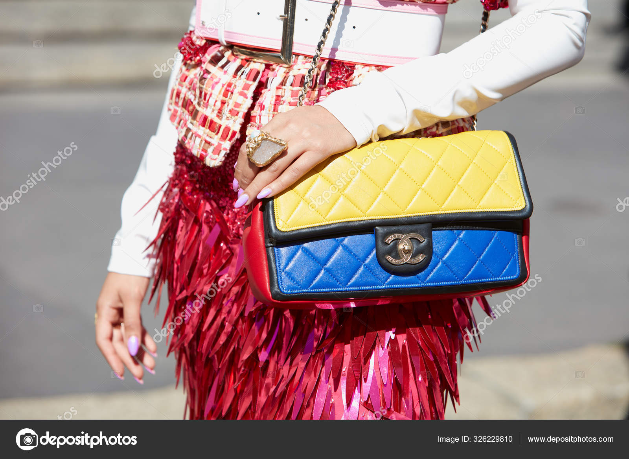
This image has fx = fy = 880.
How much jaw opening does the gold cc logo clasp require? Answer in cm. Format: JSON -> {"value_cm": 4.3}
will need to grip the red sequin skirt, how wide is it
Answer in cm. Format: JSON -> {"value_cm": 38.6}
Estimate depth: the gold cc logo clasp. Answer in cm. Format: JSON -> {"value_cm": 91.0}
